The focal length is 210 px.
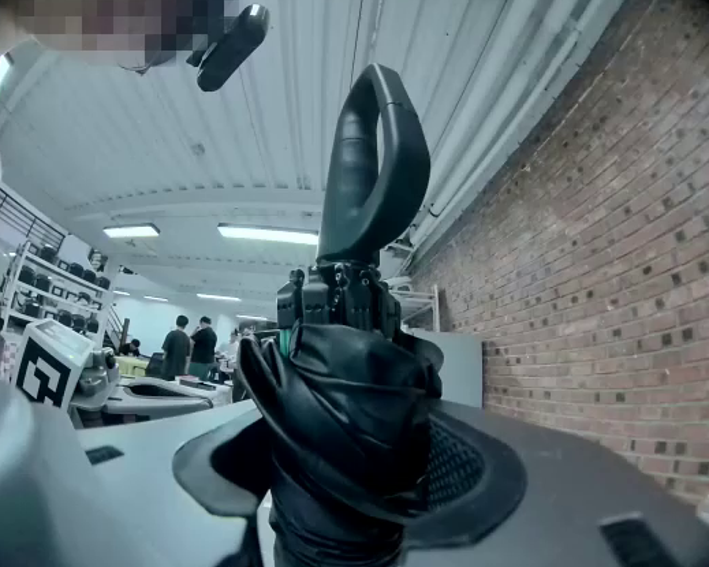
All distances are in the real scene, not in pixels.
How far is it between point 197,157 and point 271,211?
102.2 centimetres

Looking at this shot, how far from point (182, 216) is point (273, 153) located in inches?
74.55

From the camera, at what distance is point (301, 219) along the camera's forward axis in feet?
8.24

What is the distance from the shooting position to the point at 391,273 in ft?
9.88

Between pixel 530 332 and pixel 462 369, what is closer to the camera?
pixel 530 332

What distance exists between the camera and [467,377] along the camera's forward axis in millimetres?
1099

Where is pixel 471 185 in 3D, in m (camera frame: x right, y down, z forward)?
(0.837, -0.705, 1.301)

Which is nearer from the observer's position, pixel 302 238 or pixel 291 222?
pixel 302 238

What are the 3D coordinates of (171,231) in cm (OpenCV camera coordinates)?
(-299.2, -90.4, 265.3)

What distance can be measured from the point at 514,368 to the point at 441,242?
54.21 inches

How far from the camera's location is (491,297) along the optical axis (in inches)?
49.18

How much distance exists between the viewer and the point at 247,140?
146.3 centimetres

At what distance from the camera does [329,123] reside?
1.37 metres

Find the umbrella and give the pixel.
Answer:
(346, 420)

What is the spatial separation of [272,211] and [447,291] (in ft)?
7.08

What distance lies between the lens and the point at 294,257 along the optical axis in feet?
11.42

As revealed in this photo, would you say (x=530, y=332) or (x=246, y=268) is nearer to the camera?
(x=530, y=332)

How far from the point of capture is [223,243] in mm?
3064
